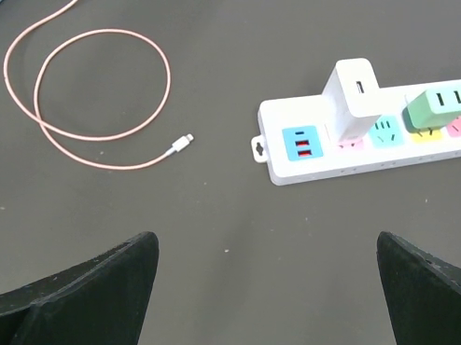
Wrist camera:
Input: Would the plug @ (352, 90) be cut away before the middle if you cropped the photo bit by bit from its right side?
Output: yes
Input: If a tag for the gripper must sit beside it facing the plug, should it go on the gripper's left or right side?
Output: right
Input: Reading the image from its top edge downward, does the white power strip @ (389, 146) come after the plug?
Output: yes
